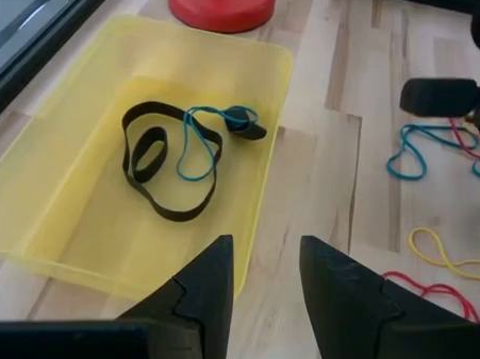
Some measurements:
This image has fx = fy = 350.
Would the shallow translucent yellow plastic bin make it through a 40 centimetres-wide passage? Return a boolean.
True
What's the camera depth reading for the shallow translucent yellow plastic bin? In cm, please.
29.1
